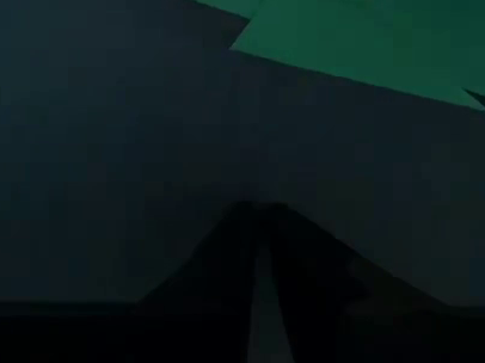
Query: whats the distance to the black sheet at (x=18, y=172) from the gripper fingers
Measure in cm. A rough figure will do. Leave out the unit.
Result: 7
